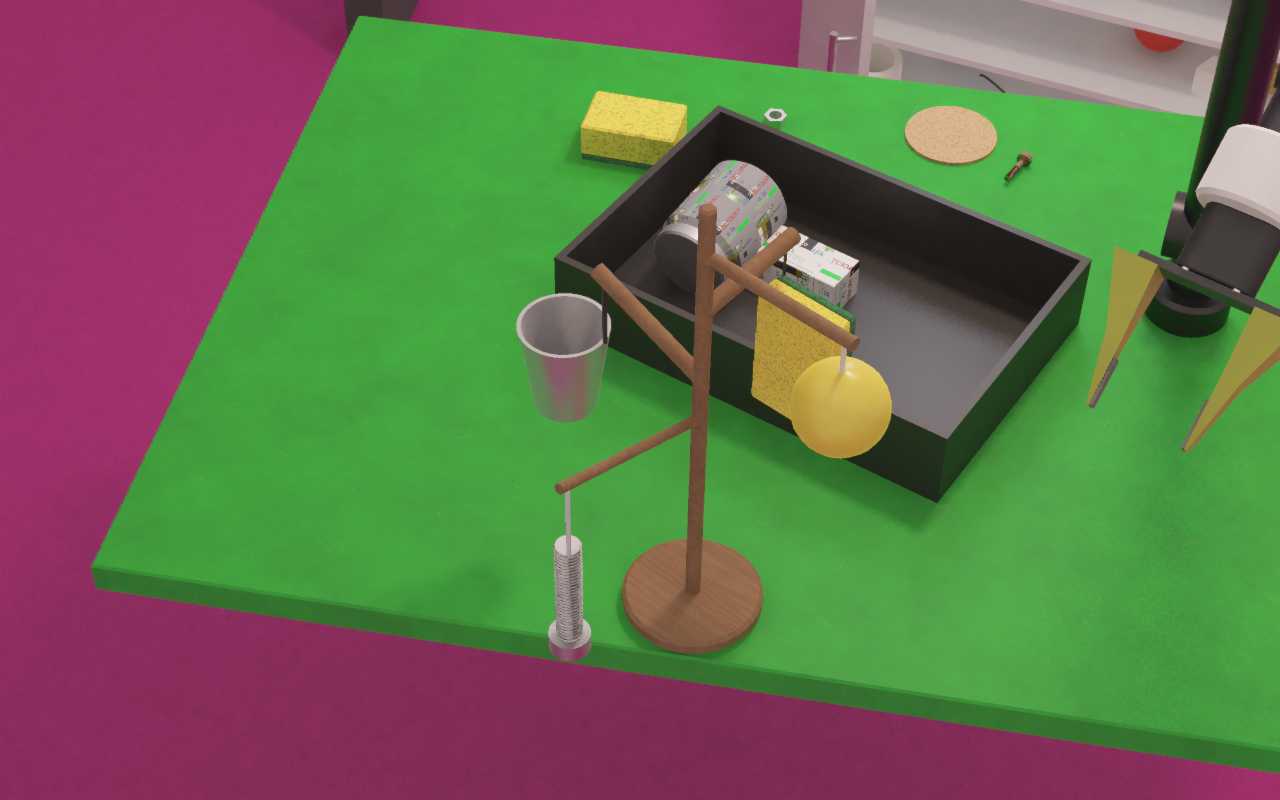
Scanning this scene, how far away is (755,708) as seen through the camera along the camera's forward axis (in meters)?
2.514

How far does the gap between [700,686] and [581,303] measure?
3.349 ft

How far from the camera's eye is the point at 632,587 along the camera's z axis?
1672 millimetres

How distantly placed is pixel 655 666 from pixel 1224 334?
0.615m

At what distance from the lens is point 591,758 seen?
2.462 meters

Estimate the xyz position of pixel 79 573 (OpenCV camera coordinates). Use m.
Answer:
(-0.685, 0.212, 2.650)

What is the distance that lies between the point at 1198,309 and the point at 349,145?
2.642 ft

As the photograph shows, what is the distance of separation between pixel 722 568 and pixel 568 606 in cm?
19.2

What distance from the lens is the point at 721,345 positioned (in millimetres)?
1794

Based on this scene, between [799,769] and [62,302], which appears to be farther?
[62,302]

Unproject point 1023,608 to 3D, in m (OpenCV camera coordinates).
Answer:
(0.297, 0.161, 1.679)

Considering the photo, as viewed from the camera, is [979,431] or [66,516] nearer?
[979,431]

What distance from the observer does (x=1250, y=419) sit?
182.7 cm

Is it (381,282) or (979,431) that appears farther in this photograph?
(381,282)

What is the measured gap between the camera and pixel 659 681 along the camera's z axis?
2541 mm

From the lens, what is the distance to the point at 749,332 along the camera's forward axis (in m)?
1.893

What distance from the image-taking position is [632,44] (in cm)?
343.5
